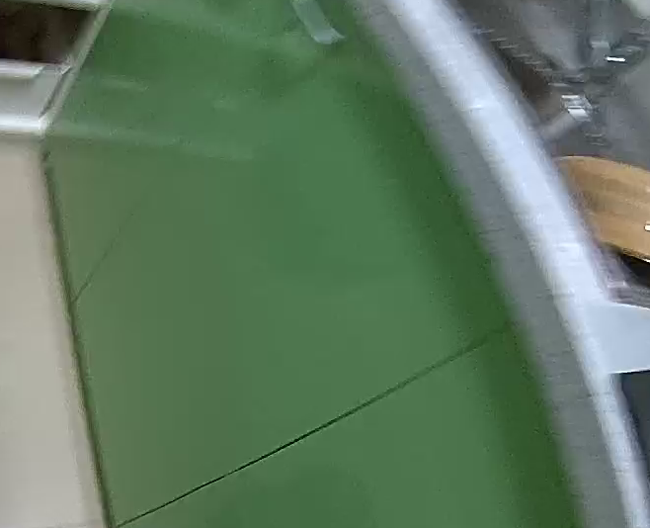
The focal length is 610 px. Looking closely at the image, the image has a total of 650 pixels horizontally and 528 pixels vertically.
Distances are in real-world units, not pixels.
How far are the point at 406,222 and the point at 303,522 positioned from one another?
28.3 centimetres

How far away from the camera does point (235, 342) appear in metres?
0.621

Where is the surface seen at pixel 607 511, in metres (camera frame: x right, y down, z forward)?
(0.175, 0.131, 0.311)

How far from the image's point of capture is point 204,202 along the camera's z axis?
2.236 ft

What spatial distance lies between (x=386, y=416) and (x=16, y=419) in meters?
0.698

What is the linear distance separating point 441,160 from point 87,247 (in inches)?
28.14

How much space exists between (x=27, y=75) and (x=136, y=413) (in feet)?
2.254

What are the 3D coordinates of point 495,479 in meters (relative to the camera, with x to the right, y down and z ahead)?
(0.120, 0.136, 0.380)

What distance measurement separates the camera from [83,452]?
91.6 centimetres

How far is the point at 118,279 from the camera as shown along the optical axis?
86.1 centimetres

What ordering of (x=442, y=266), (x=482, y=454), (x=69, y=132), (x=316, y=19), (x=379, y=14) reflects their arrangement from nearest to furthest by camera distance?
(x=482, y=454)
(x=442, y=266)
(x=379, y=14)
(x=316, y=19)
(x=69, y=132)

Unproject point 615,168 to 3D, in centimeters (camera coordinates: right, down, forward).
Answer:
(27.2, -9.8, 51.4)

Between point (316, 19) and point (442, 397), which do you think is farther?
point (316, 19)

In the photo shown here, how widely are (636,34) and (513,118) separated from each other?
1.412 ft

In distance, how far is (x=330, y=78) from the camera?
0.524 m

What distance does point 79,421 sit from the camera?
94.1 centimetres

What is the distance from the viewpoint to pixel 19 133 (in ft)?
3.680

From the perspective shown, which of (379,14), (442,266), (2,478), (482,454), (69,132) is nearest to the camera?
(482,454)

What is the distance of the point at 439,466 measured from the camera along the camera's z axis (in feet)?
1.367

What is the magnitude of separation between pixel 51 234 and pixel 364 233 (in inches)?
32.85

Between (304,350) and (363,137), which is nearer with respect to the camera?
(363,137)

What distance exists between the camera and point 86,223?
38.22 inches

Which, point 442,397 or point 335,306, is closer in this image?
point 442,397
